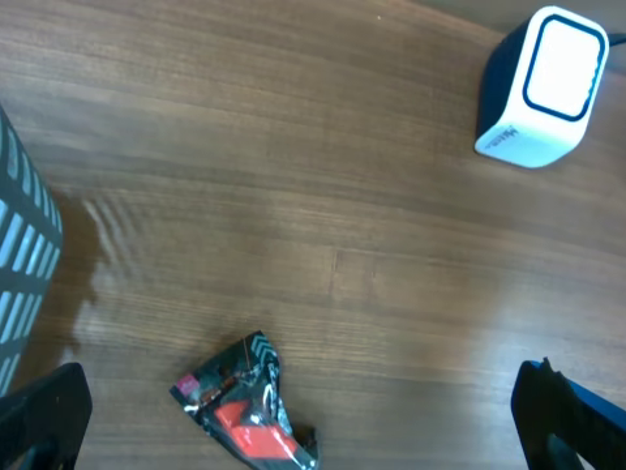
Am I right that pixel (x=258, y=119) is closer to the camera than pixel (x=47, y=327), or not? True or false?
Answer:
False
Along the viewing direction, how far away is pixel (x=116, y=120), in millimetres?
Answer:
343mm
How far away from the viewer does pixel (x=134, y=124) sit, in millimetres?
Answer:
346mm
